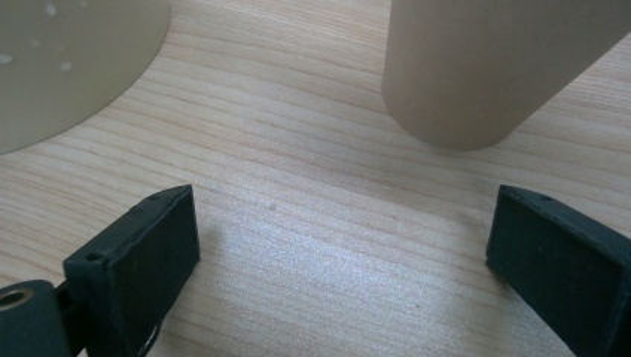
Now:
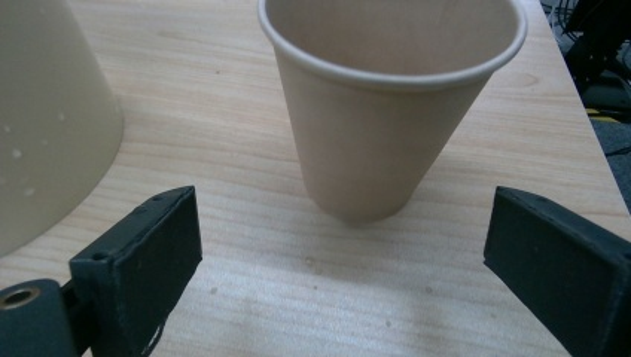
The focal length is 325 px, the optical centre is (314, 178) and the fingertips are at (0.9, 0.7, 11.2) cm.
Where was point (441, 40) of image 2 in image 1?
out of view
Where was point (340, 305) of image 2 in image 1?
[422, 240]
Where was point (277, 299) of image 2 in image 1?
[350, 225]
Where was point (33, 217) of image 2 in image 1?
[70, 101]
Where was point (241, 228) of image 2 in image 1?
[307, 140]
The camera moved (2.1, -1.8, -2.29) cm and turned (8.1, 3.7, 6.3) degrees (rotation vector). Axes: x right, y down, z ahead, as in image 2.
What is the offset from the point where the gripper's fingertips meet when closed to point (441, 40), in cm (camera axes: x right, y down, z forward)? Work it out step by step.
In image 1: out of view, so can't triangulate
Depth by eye ≈ 12.2 cm
Right of the camera = (x - centre x) · depth / focal length = (441 - 314) · 12.2 / 325 = 4.8 cm
Down from the camera = (y - centre y) · depth / focal length = (40 - 178) · 12.2 / 325 = -5.2 cm
From the fingertips = (right, down, depth) - fingertips = (4.8, -5.2, 12.2) - (0.9, 0.7, 11.2) = (3.9, -5.9, 1.0) cm
Would the fingertips close on that exact spot? no
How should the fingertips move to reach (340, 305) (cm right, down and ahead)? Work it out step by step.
In image 1: (422, 240)
Lens distortion: small
Without the rotation = (422, 240) rotated by (-8.1, -3.7, -6.3) degrees = (411, 276)
Parallax in x = 411 - 340 = 71 px
Pixels from centre = 411 - 314 = 97 px
Depth = (focal length · move right - pixels from centre · move ahead) / parallax = (325 · 2.1 - 97 · (-2.29)) / 71 = (682.5 - (-222.13)) / 71 = 904.63 / 71 = 12.7 cm
Right of the camera = (x - centre x) · depth / focal length = (340 - 314) · 12.7 / 325 = 1.0 cm
Down from the camera = (y - centre y) · depth / focal length = (305 - 178) · 12.7 / 325 = 5.0 cm
From the fingertips = (right, down, depth) - fingertips = (1.0, 5.0, 12.7) - (0.9, 0.7, 11.2) = (0.1, 4.3, 1.5) cm
Would the fingertips close on that exact spot? no
